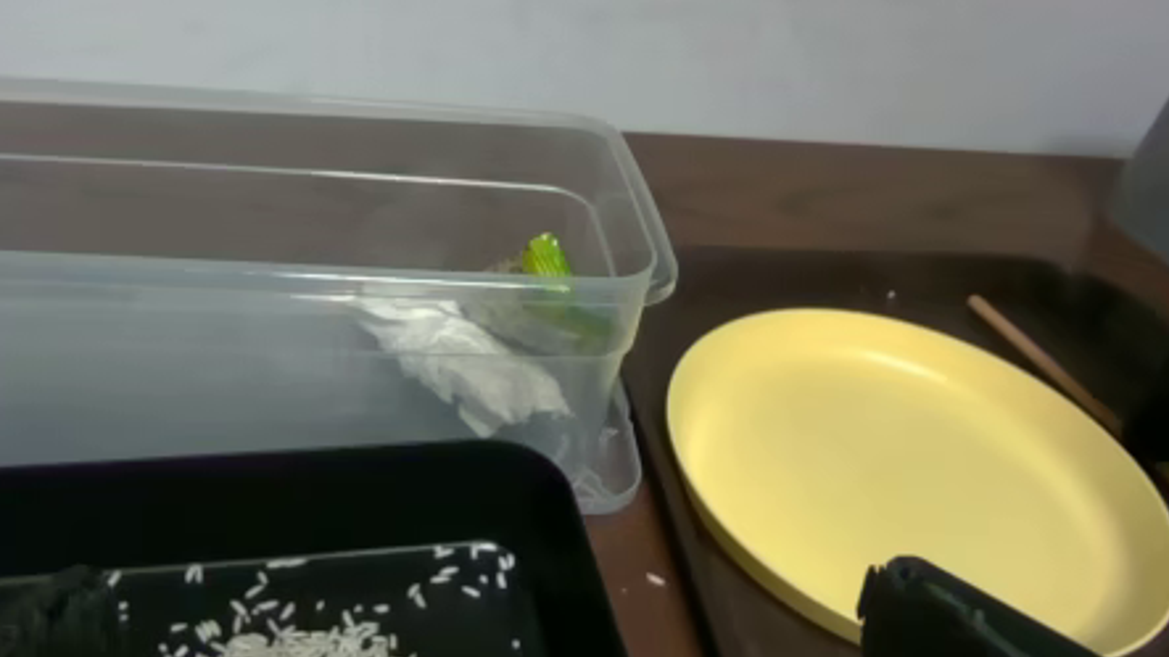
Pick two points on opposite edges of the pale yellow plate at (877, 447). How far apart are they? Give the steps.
Actual size ≈ 17.4 cm
Edges: (682, 465), (1157, 495)
Size in the image = √((1157 − 682)² + (495 − 465)²) = 476 px
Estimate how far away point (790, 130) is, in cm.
61.5
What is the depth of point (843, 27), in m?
0.576
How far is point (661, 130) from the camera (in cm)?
60.8
